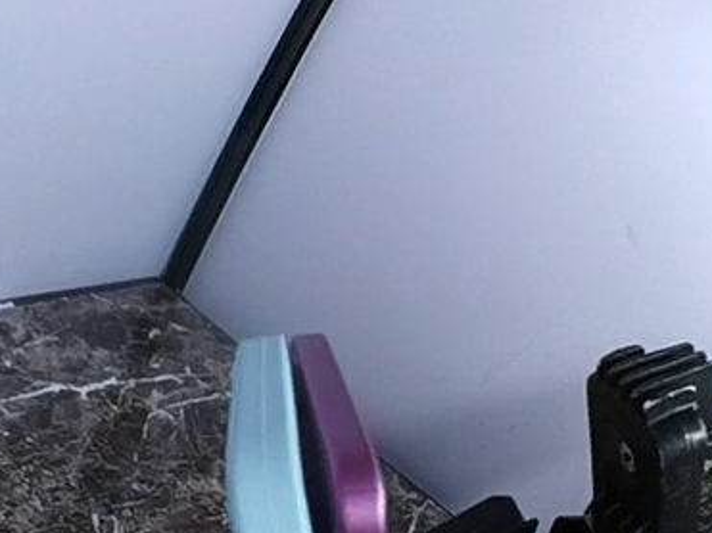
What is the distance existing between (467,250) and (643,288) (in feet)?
0.726

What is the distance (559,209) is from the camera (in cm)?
75.9

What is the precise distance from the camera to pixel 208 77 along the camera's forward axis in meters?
0.795

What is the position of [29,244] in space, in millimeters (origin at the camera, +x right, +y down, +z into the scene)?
(-367, -31, 683)

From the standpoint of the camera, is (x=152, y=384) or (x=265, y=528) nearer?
(x=265, y=528)

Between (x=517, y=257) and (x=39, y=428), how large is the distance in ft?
1.846

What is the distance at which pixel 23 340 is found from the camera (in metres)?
0.621

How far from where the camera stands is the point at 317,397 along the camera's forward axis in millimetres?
115

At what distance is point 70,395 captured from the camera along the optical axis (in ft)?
1.929

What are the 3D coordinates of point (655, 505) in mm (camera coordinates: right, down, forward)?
(66, 51, 128)

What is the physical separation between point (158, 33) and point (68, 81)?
0.402 ft

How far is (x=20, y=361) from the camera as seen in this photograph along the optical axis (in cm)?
58.8

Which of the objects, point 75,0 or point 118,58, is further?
point 118,58

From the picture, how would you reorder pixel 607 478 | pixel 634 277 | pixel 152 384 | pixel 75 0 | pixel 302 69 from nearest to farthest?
pixel 607 478 < pixel 75 0 < pixel 152 384 < pixel 634 277 < pixel 302 69

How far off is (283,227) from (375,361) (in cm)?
22.6

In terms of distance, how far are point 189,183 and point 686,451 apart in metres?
0.840

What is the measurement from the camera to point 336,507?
9.5 cm

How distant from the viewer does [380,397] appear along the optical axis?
2.843 ft

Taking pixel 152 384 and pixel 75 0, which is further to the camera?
pixel 152 384

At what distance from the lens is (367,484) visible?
0.316ft

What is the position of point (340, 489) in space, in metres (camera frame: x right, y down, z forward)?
(-0.002, 0.033, 0.095)

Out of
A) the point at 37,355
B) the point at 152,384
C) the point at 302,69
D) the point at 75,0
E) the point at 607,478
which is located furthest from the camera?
the point at 302,69

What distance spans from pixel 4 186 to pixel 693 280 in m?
0.760
